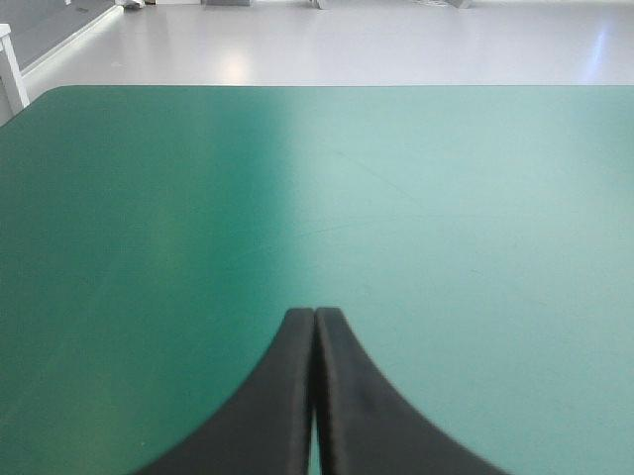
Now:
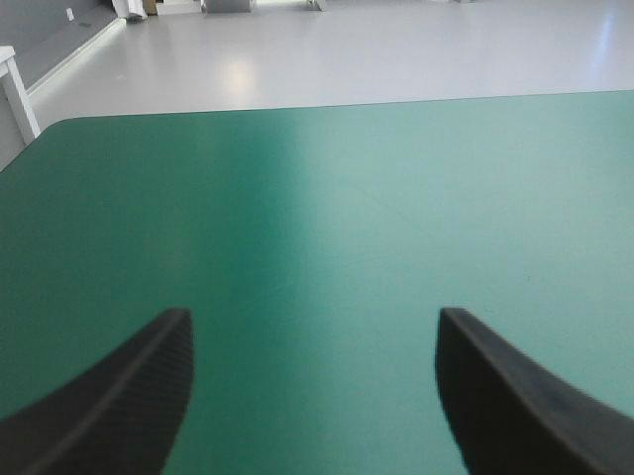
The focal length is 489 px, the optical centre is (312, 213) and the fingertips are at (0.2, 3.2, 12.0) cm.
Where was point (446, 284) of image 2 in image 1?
[433, 247]
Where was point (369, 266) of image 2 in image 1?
[358, 229]
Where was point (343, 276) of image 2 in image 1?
[331, 237]
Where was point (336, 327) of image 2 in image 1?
[321, 281]
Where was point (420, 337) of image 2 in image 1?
[406, 291]
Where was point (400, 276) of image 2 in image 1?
[389, 238]
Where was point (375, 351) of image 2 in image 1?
[360, 303]
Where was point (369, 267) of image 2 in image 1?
[358, 230]
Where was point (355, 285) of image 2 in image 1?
[343, 245]
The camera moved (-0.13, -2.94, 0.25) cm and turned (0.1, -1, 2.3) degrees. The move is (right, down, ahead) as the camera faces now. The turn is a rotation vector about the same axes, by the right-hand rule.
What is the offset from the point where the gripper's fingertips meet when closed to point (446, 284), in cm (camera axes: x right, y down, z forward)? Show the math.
Match in image 1: (433, 247)
Lens distortion: small
With the camera's turn undone = (433, 247) rotated by (-0.1, 1, -2.3) degrees = (443, 243)
Shift in y = 243 - 284 = -41 px
Pixels from centre = 243 - 213 = 30 px
Depth = (focal length * move down - pixels from centre * move ahead) / shift = (489 * (-2.94) - 30 * 0.25) / (-41) = (-1437.66 - 7.5) / (-41) = -1445.16 / (-41) = 35.2 cm
Right of the camera = (x - centre x) * depth / focal length = (446 - 312) * 35.2 / 489 = 9.6 cm
Down from the camera = (y - centre y) * depth / focal length = (284 - 213) * 35.2 / 489 = 5.1 cm
Offset = (right, down, depth) - fingertips = (9.6, 5.1, 35.2) - (0.2, 3.2, 12.0) = (9.4, 1.9, 23.2) cm
Would closing now pinch that exact spot? no
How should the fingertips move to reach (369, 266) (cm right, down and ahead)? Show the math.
Match in image 1: (358, 229)
Lens distortion: small
With the camera's turn undone = (358, 229) rotated by (-0.1, 1, -2.3) degrees = (367, 228)
Shift in y = 228 - 266 = -38 px
Pixels from centre = 228 - 213 = 15 px
Depth = (focal length * move down - pixels from centre * move ahead) / shift = (489 * (-2.94) - 15 * 0.25) / (-38) = (-1437.66 - 3.75) / (-38) = -1441.41 / (-38) = 37.9 cm
Right of the camera = (x - centre x) * depth / focal length = (369 - 312) * 37.9 / 489 = 4.4 cm
Down from the camera = (y - centre y) * depth / focal length = (266 - 213) * 37.9 / 489 = 4.1 cm
Offset = (right, down, depth) - fingertips = (4.4, 4.1, 37.9) - (0.2, 3.2, 12.0) = (4.2, 0.9, 25.9) cm
Would closing now pinch that exact spot? no
